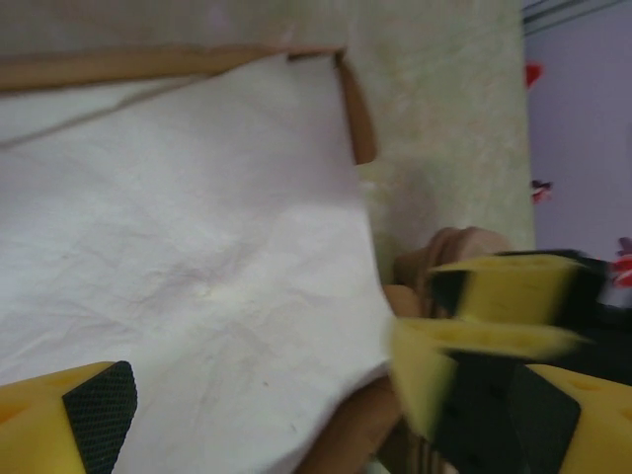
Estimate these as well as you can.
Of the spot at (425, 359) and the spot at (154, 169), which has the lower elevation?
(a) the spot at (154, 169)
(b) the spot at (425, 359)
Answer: (a)
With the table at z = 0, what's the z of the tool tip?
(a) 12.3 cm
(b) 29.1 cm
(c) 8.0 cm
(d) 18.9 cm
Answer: (a)
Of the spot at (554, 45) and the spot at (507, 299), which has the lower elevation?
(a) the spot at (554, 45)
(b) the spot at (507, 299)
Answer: (a)
